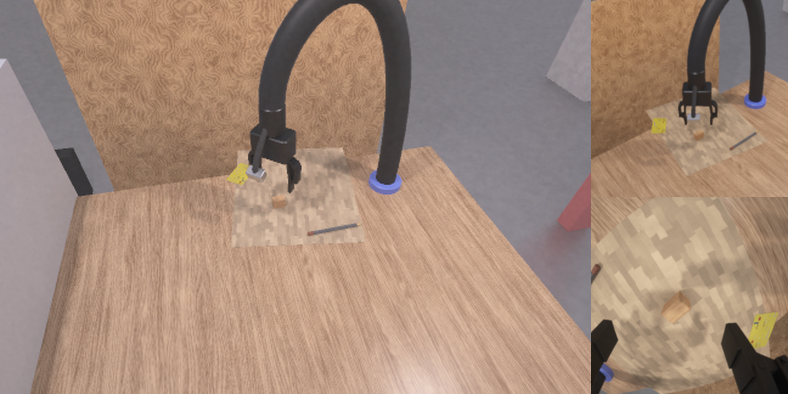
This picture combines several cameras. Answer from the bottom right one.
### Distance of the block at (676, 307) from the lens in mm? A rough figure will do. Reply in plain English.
145mm from the camera.

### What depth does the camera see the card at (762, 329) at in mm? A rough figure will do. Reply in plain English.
About 202mm from the camera.

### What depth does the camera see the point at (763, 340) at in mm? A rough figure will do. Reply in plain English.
214mm, roughly.

